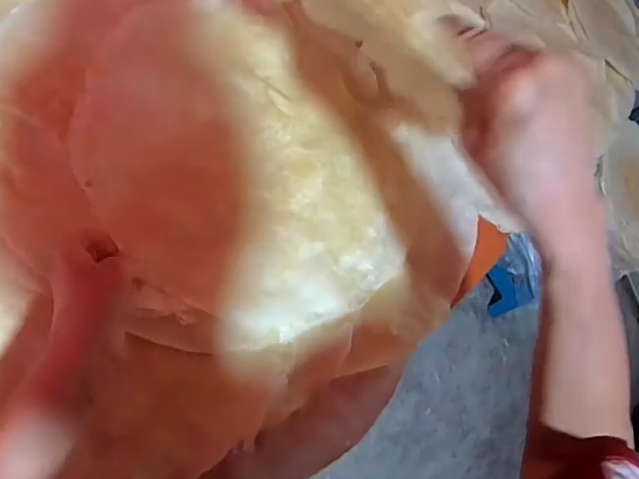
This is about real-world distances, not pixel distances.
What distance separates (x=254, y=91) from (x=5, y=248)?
293mm

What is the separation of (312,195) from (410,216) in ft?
0.39

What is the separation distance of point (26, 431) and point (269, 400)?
0.710 feet

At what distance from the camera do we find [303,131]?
534 millimetres

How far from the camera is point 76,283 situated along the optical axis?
0.30 meters

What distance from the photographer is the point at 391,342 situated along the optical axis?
0.49 metres

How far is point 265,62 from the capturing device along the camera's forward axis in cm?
53.7

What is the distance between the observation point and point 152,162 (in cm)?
45.0

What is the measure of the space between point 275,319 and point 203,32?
30.4 cm

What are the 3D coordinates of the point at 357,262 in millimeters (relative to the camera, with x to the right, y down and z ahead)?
(38, 23, 512)

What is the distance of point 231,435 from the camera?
0.41 meters

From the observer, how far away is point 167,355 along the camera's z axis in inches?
16.24

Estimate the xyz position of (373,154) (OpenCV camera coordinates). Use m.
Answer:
(0.061, -0.092, 0.569)

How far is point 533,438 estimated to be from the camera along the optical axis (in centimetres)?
33.7

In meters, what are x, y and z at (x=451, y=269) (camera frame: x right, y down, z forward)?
(0.151, 0.035, 0.576)

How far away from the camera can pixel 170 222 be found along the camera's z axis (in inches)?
17.50
